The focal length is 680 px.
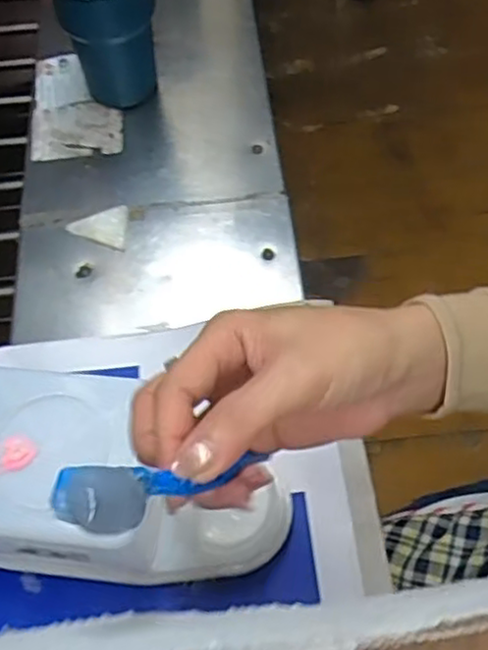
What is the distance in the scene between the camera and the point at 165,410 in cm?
27.7

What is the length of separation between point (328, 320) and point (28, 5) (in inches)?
28.77

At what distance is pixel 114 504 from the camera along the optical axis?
0.203 metres

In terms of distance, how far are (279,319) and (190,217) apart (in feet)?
1.048

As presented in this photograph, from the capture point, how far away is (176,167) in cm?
62.4

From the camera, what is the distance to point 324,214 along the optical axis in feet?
5.110

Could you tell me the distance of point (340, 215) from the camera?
156.2cm

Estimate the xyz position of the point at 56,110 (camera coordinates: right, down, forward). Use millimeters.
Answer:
(-188, -216, 668)

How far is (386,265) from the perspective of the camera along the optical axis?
1456 millimetres

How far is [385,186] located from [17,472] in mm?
1381

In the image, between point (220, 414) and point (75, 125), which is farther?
point (75, 125)

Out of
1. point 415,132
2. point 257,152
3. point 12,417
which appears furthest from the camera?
point 415,132

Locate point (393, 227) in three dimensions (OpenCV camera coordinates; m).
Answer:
(0.332, -0.221, 1.529)

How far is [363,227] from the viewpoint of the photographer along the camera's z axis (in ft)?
5.023

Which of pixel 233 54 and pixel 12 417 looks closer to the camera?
pixel 12 417

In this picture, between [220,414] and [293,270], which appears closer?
[220,414]

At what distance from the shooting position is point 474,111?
1.741 metres

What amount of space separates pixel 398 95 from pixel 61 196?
1414 mm

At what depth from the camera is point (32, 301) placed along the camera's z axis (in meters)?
0.555

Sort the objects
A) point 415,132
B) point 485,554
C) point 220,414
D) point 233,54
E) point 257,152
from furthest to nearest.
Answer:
1. point 415,132
2. point 233,54
3. point 257,152
4. point 485,554
5. point 220,414

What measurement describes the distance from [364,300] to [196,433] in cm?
121.0

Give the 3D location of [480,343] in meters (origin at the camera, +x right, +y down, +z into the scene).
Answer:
(0.108, 0.008, 0.318)
